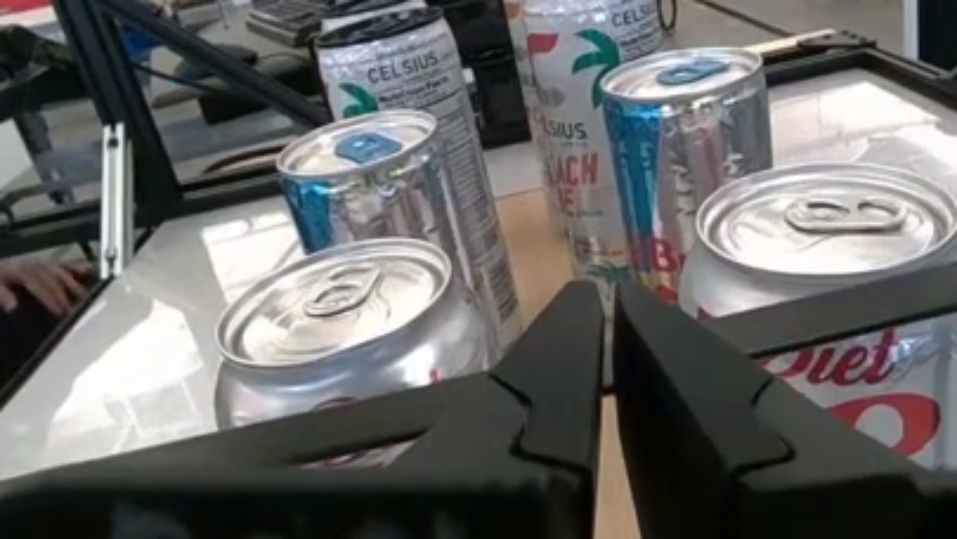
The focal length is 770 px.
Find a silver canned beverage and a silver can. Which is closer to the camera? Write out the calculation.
Silver canned beverage: at (587, 10), depth ≈ 30.6 cm
Silver can: at (362, 325), depth ≈ 16.9 cm
Depths: 16.9 < 30.6
Closer: silver can
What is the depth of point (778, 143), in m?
0.643
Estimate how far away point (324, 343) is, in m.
0.164
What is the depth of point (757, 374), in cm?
7.6
